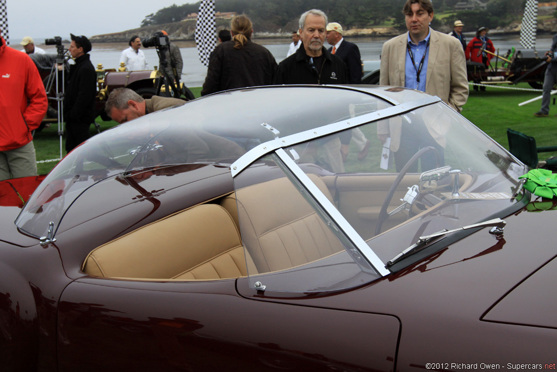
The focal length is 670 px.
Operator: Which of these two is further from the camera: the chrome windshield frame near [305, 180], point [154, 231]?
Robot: Point [154, 231].
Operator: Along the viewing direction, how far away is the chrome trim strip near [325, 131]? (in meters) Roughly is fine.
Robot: 2.8 m.
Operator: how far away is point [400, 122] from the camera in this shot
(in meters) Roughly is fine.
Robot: 3.0 m.
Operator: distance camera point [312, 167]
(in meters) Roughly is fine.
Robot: 2.7 m.
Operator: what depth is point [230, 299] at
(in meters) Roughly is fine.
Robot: 2.5 m.
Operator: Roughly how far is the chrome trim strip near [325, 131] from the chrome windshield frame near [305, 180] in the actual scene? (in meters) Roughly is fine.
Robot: 0.3 m.
